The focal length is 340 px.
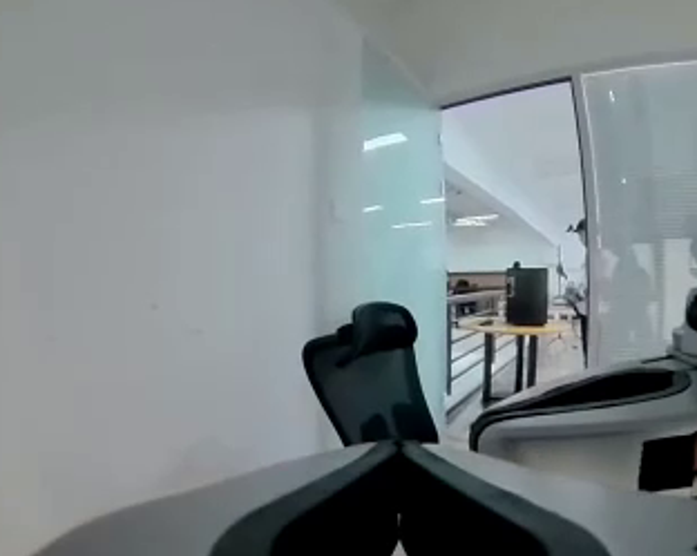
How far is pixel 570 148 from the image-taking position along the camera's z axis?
1.776m

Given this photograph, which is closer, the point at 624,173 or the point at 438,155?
the point at 624,173

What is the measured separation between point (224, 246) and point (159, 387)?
45.8 cm

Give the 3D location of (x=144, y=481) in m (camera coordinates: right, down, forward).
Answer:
(-0.592, 0.566, 0.816)

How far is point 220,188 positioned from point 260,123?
0.295 metres

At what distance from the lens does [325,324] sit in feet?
4.492

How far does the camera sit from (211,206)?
3.332 ft

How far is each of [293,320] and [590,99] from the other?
1.948 meters

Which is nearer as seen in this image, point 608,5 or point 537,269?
point 608,5

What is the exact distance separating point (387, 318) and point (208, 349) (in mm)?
564

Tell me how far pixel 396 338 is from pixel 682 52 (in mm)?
2157

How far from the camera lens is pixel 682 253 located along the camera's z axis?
123.8cm

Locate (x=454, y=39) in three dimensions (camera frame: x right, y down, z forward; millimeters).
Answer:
(645, -1565, 1843)

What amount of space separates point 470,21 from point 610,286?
73.60 inches

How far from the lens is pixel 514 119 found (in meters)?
1.902

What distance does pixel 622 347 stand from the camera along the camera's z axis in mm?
1445

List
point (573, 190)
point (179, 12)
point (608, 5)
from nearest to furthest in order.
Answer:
point (179, 12) → point (608, 5) → point (573, 190)

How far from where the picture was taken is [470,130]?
210.7 cm

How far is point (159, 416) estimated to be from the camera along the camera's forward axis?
875mm

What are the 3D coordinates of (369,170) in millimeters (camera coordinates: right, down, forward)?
(96, -519, 1583)

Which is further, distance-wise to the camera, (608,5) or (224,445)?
(608,5)

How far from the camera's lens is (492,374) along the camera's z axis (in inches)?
121.17

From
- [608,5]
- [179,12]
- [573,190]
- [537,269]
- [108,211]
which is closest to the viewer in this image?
[108,211]
